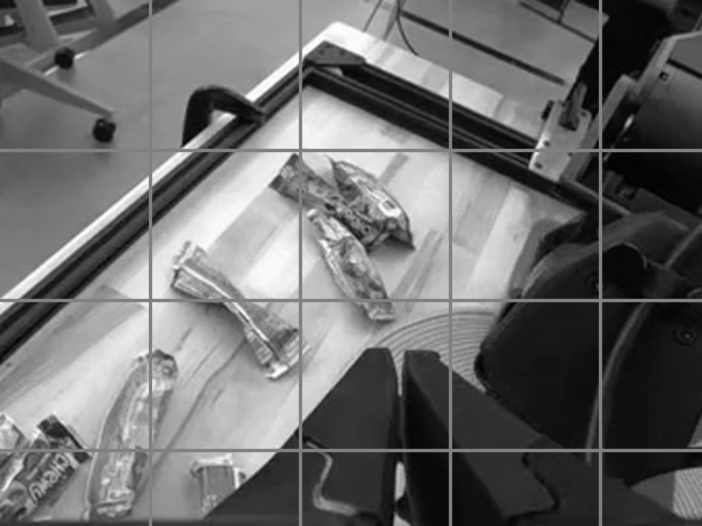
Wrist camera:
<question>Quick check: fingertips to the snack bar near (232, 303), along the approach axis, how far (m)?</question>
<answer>0.38 metres forward.</answer>
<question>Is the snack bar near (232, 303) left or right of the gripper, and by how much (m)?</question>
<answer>It's 0.09 metres left.</answer>
